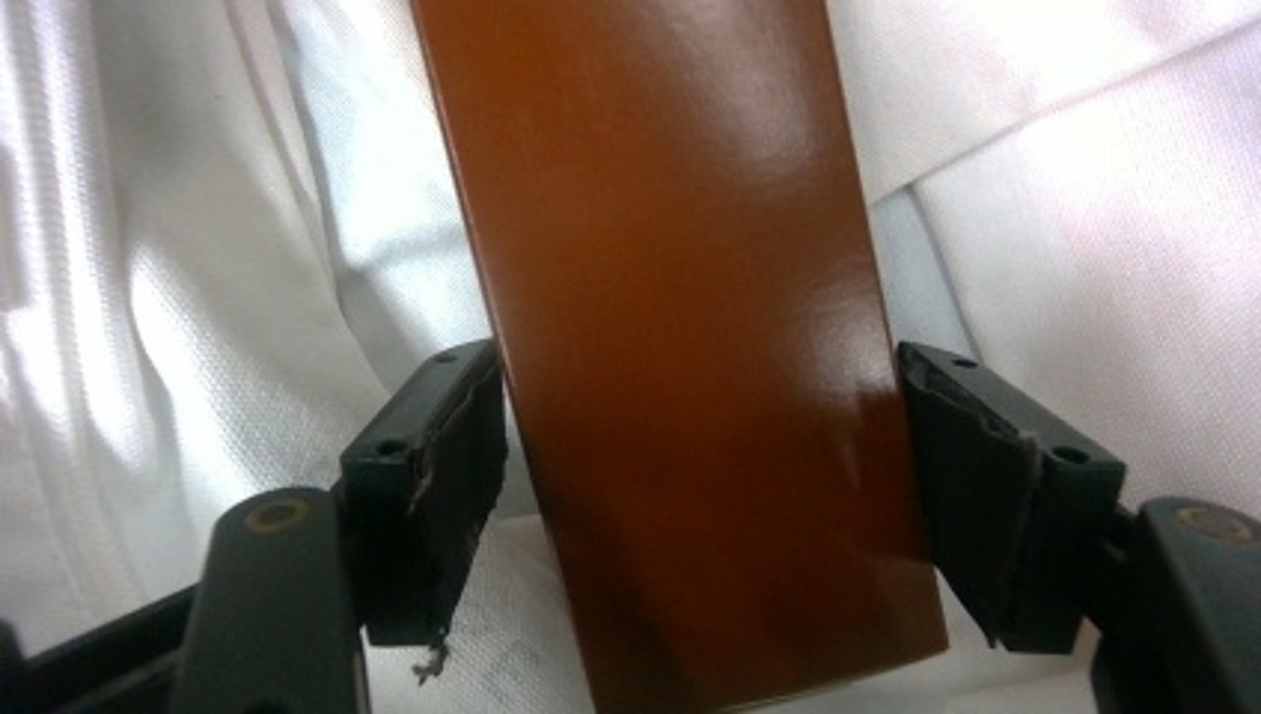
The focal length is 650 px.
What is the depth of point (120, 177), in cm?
11.2
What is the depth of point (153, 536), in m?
0.125
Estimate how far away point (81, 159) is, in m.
0.101
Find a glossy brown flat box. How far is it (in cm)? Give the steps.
Pixel: (670, 298)
Edges: (506, 370), (877, 282)
Size in pixels = √((877 - 506)² + (370 - 282)²) = 381 px
Physical size ≈ 5.1 cm
Distance from the camera = focal length · physical size / size in pixels = 650 · 5.1 / 381 = 8.7 cm
